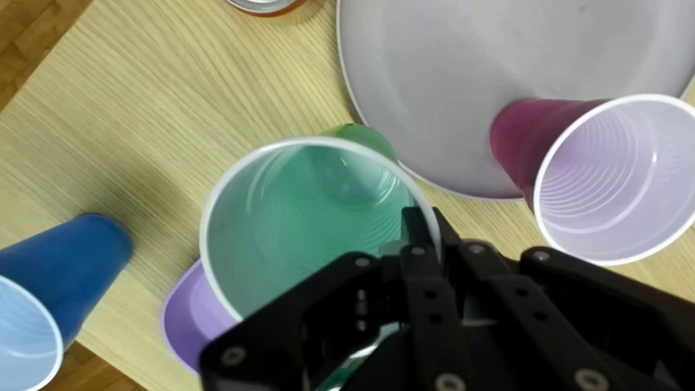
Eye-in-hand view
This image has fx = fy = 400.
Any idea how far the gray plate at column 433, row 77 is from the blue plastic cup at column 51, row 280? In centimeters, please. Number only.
28.7
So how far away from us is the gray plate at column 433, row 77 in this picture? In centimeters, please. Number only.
29.6
